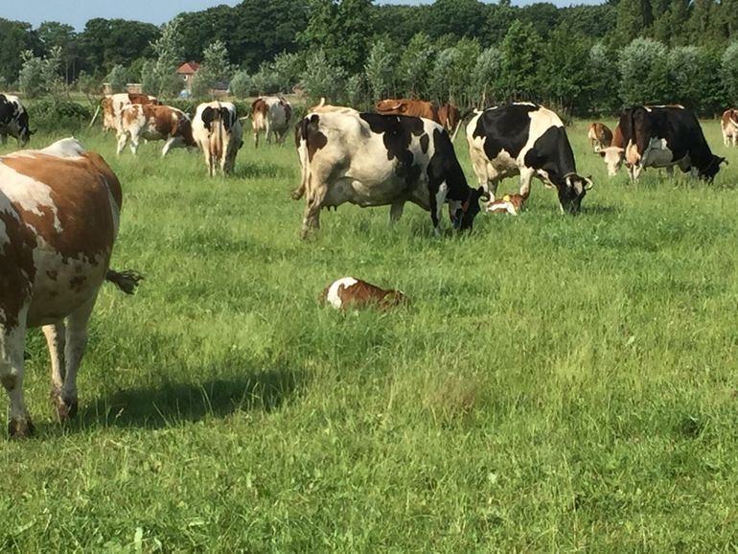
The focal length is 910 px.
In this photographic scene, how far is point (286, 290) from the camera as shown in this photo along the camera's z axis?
8.86 metres

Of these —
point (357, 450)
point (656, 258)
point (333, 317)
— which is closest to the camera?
point (357, 450)

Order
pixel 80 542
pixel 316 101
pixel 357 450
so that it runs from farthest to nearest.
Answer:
pixel 316 101 → pixel 357 450 → pixel 80 542

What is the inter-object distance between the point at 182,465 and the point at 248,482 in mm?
507

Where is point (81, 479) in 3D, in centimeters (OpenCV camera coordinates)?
(-146, 103, 463)

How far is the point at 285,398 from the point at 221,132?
51.5ft

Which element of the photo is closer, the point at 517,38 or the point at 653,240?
the point at 653,240

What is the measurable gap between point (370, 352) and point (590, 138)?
87.6 feet

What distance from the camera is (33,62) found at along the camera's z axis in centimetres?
5250

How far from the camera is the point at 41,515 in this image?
409cm

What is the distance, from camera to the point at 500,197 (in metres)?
16.6

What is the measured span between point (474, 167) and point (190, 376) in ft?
38.1

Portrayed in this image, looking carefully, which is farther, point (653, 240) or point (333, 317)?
point (653, 240)

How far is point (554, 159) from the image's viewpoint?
1530 centimetres

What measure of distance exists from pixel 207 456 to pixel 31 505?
992mm

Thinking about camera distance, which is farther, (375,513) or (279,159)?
(279,159)

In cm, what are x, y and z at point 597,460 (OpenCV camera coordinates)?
(122, 98, 488)

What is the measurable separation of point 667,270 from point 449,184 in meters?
3.84

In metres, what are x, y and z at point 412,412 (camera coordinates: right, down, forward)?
(0.27, 0.83, 5.58)

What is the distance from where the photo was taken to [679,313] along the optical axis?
318 inches

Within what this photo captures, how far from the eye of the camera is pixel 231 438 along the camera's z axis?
5227 millimetres

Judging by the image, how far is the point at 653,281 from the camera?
926cm

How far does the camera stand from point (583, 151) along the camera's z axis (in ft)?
93.0
